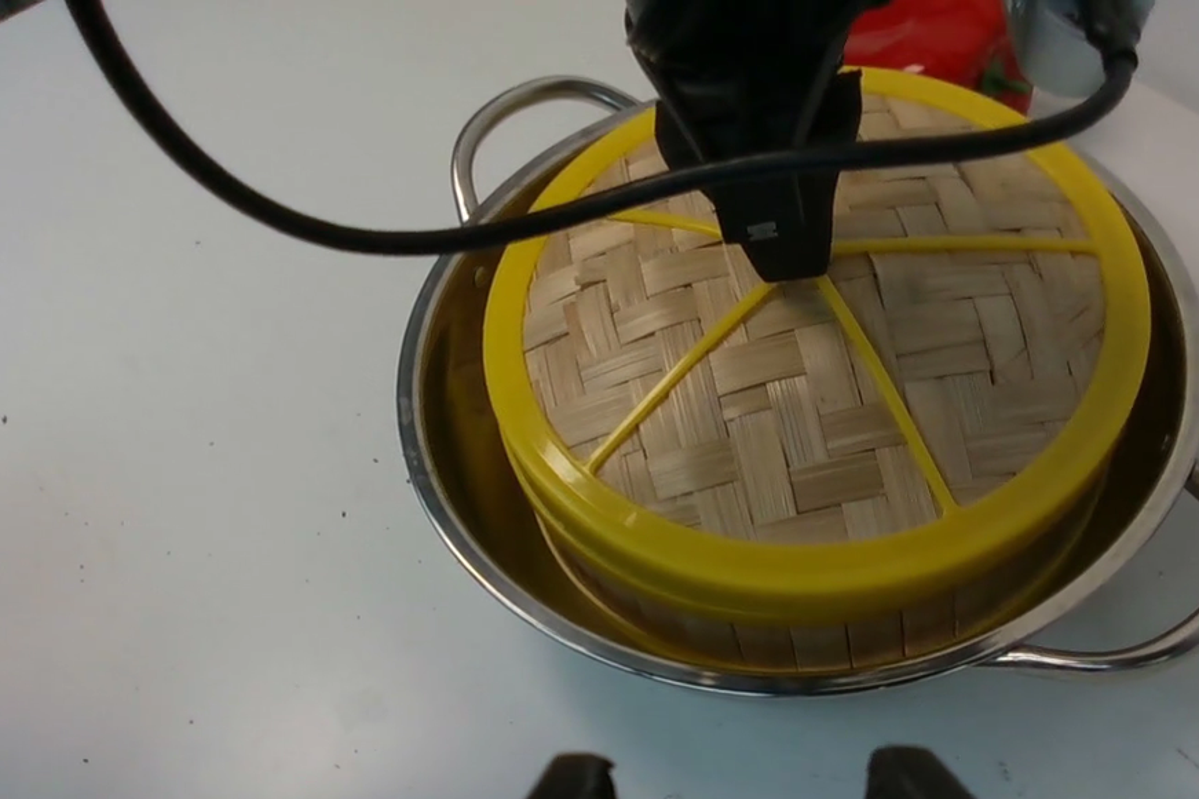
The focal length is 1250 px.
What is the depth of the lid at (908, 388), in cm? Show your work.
Actual size ≈ 20.8 cm
Opposite edges: (505, 443), (1144, 357)
Size in the image = √((1144 - 505)² + (443 - 357)²) = 645 px
Depth = focal length × actual size / size in the image = 1250 × 20.8 / 645 = 40.3 cm
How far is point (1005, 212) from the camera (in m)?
0.44
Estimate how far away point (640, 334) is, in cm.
42.1
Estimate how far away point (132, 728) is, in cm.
47.0
